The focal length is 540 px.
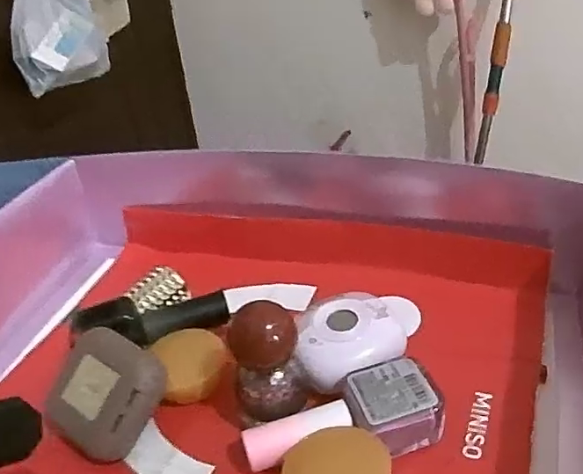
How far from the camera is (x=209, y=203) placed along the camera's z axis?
0.317 metres

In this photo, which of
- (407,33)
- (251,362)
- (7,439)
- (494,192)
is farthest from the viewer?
(407,33)

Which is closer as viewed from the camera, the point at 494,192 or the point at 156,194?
the point at 494,192

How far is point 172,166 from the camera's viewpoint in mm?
313

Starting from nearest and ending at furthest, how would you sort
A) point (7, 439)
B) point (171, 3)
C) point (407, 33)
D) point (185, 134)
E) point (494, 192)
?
point (7, 439) → point (494, 192) → point (407, 33) → point (171, 3) → point (185, 134)

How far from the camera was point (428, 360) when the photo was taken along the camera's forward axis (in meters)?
0.233

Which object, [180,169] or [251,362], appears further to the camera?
[180,169]

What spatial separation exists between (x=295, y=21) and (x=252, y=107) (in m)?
0.294

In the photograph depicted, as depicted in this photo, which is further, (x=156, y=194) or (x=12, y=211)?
(x=156, y=194)

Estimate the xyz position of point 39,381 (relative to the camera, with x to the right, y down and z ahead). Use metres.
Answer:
(-0.131, 0.070, 0.249)

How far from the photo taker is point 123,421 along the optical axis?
19.5 centimetres

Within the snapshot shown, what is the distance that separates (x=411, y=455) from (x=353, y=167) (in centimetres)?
14.8

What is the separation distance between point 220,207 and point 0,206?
0.289 metres

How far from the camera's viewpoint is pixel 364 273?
29.1cm

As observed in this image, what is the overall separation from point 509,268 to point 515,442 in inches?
3.86

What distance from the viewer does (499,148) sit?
4.200 ft

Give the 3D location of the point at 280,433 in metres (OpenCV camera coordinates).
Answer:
(-0.004, 0.072, 0.190)

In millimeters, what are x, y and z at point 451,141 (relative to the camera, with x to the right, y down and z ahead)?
(410, -262, 1351)

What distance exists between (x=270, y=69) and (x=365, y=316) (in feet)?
4.288

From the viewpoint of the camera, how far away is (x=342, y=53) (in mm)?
1341

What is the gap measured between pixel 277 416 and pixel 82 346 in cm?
9.0

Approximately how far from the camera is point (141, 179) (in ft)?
1.066

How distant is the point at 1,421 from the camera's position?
0.121 metres
